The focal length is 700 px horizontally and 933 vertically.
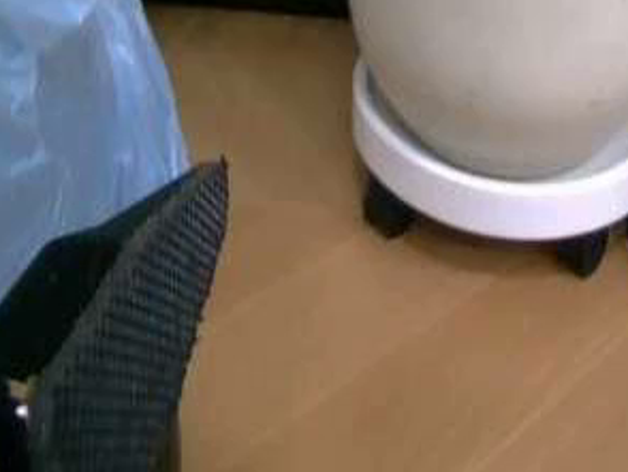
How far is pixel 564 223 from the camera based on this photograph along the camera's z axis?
26.79 inches

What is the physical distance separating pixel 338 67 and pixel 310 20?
0.14 meters

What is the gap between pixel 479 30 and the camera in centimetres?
60.6

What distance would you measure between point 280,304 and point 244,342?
0.05m

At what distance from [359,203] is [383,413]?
0.25m

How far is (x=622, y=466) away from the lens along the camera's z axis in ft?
2.00

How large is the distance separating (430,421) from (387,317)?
0.11 meters

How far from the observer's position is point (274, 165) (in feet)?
3.07

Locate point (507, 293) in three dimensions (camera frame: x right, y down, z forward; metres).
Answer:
(0.216, 0.049, 0.756)

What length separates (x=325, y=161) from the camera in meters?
0.94

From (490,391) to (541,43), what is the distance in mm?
261

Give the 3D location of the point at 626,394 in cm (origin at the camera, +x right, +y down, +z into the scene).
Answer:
(31.1, 12.0, 65.9)

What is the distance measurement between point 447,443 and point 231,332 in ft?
0.80

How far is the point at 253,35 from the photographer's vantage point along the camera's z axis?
117.7cm

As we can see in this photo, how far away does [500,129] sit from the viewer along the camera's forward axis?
0.65 m

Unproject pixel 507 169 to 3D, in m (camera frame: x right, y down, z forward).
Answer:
(0.196, -0.049, 0.682)

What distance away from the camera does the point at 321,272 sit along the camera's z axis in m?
0.80

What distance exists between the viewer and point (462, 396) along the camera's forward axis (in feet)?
2.22
